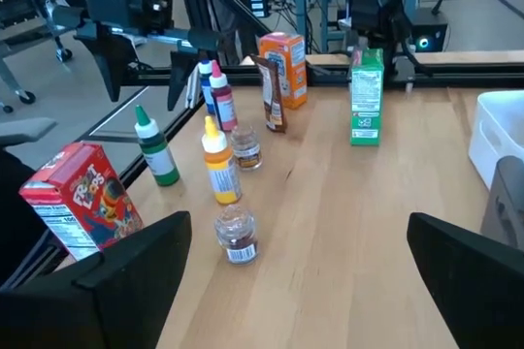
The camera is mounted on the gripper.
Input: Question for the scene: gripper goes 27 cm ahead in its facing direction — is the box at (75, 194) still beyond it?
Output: nope
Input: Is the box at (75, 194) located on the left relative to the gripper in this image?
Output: yep
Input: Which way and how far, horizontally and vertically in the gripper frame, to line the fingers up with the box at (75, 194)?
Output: left by 19.6 cm and down by 6.6 cm
